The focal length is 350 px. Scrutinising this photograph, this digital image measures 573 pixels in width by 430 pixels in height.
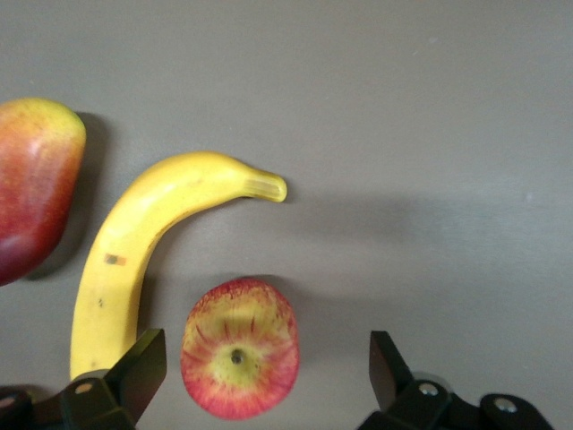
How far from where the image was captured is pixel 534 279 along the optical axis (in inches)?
9.66

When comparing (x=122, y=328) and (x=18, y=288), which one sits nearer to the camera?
(x=122, y=328)

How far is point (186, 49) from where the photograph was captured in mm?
235

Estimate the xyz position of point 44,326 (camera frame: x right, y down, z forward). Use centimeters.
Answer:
(-17.0, 7.5, 23.8)

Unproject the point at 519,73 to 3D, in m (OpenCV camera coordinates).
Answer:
(0.161, -0.102, 0.241)

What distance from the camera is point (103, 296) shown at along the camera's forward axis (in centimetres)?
20.1

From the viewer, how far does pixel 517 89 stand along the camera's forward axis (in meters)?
0.241

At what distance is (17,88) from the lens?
0.762 ft

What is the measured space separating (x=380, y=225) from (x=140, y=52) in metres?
0.202

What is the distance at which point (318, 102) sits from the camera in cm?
23.8

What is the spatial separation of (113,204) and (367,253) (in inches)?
7.03

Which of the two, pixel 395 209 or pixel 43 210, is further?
pixel 395 209

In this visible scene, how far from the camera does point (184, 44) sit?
23.4cm

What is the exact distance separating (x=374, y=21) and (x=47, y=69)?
0.225 m

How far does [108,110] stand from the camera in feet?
0.769

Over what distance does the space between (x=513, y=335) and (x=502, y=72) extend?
187 mm

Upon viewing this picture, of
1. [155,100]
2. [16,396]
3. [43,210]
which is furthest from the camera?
[155,100]
